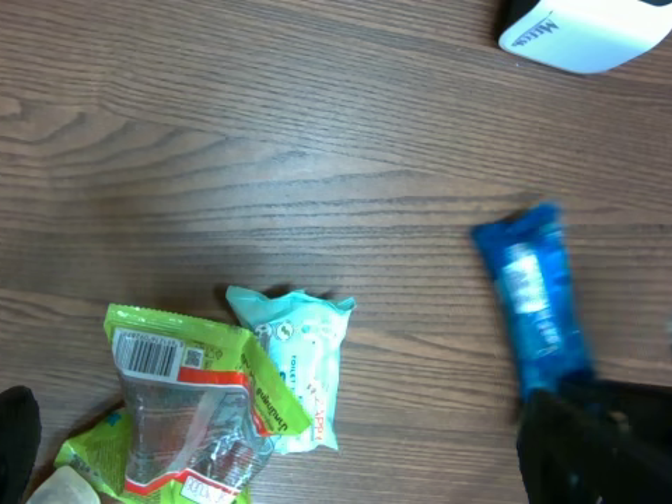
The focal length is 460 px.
approx. length of the barcode @ x=147, y=354: 34 mm
sensor-to-green packet @ x=209, y=399 distance: 261 mm
the barcode @ x=147, y=354 span across: 23 mm
the barcode @ x=147, y=354 camera range: 244 mm
